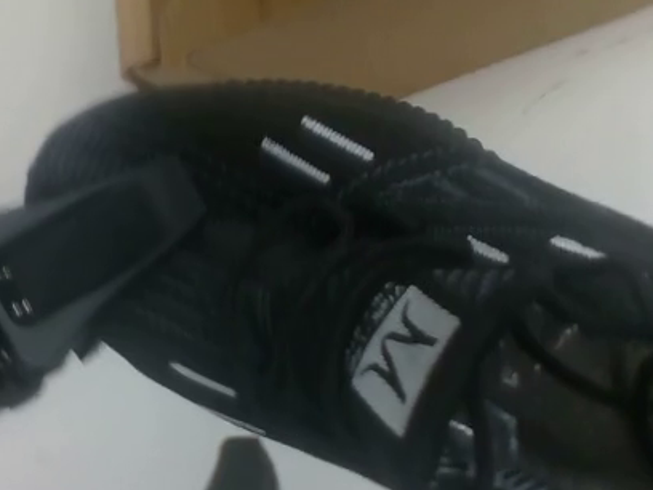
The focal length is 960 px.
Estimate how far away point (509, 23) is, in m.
0.440
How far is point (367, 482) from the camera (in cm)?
50.0
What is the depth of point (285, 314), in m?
0.257
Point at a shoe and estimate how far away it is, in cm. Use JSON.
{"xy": [386, 300], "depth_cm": 21.5}
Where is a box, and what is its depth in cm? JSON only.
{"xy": [394, 13], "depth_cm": 42.0}
